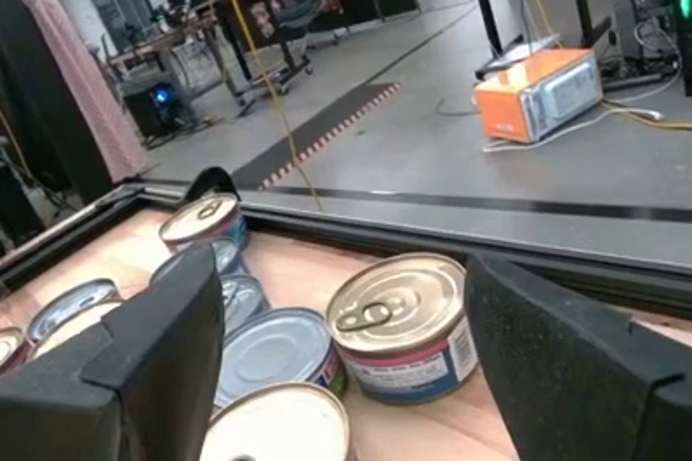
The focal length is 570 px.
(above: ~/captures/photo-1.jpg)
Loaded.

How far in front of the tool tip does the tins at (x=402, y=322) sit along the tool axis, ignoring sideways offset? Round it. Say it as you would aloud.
seventeen centimetres
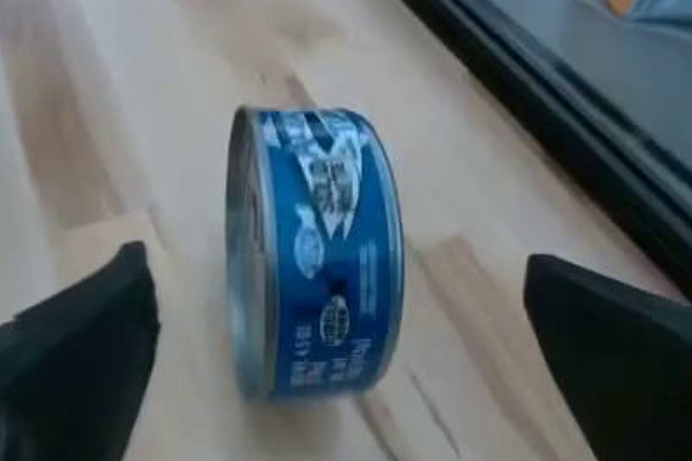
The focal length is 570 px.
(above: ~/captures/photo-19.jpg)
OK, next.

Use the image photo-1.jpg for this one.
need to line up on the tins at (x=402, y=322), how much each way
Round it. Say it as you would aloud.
right: five centimetres; down: thirteen centimetres
